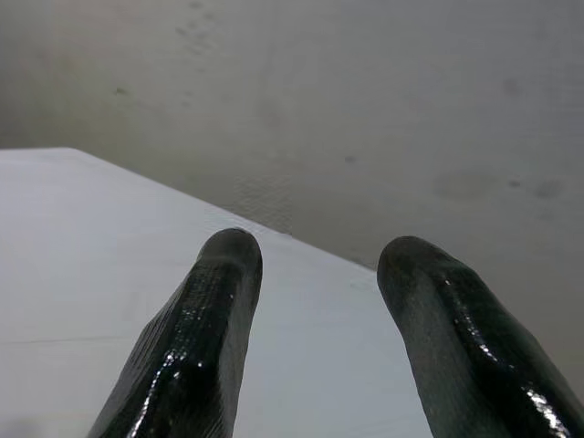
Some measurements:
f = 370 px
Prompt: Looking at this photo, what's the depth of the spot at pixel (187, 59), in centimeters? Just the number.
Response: 77.9

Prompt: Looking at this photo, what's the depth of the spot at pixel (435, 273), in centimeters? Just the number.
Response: 7.5

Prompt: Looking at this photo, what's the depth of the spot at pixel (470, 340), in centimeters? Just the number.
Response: 6.1

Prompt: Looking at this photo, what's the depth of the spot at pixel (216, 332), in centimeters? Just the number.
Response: 6.0

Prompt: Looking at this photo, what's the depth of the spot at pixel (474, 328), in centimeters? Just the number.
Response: 6.2

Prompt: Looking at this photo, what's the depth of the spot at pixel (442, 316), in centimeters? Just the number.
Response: 6.9

